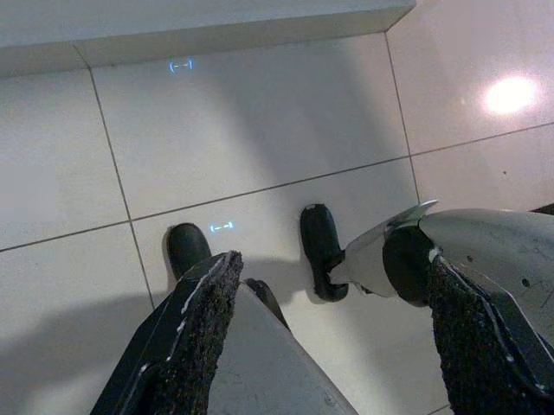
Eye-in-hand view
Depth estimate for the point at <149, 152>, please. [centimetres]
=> 60.0
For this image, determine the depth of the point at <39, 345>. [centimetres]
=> 54.8
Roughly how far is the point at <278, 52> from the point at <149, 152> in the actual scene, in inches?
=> 12.3
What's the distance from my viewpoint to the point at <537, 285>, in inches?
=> 8.8
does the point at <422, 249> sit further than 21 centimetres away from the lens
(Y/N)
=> Y
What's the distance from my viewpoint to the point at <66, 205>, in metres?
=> 0.566
